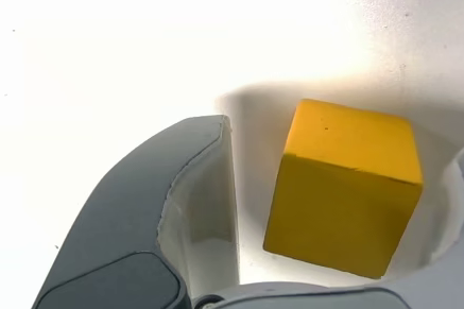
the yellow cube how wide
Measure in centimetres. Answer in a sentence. That'd be about 4.0cm.
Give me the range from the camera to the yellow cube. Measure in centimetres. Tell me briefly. 12.0cm or so.
